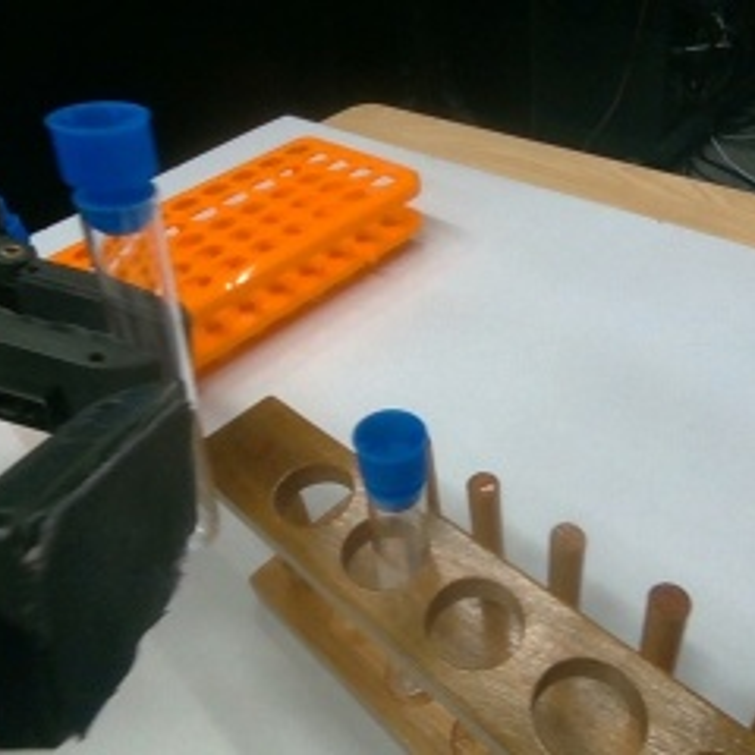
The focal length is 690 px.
How long is it, the blue cap near column 391, row 441 (centimetres)? -> 2.2
Would the blue cap near column 391, row 441 make it through a 3cm-wide passage? -> Yes
